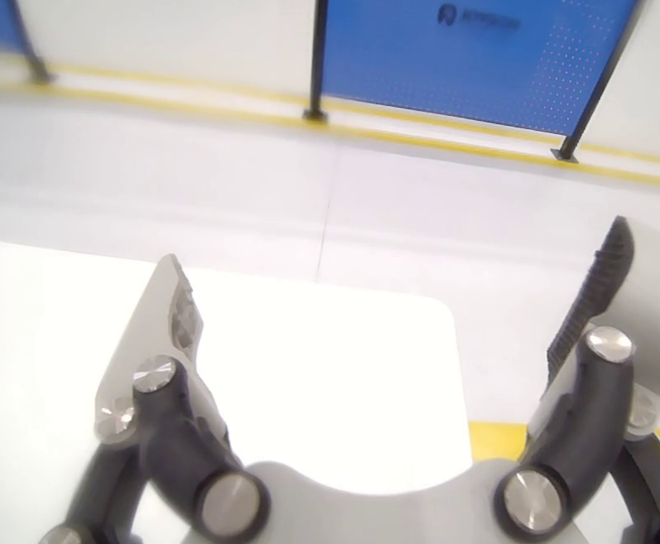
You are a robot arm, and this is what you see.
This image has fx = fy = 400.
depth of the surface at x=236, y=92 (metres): 2.10
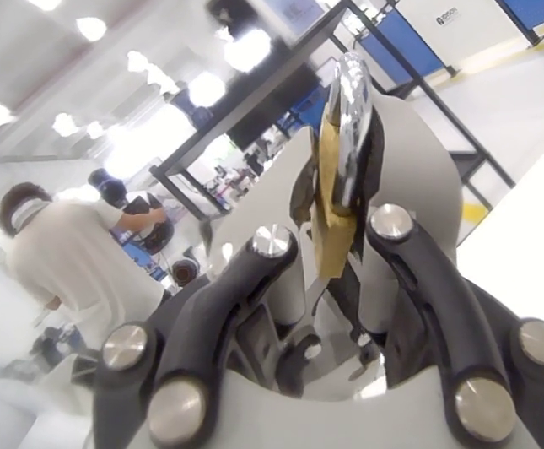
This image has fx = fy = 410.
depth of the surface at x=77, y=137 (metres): 6.08
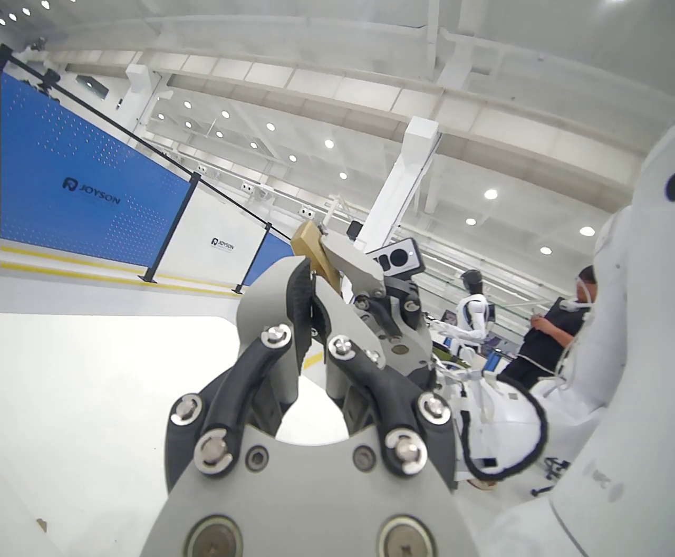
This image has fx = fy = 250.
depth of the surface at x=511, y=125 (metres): 3.23
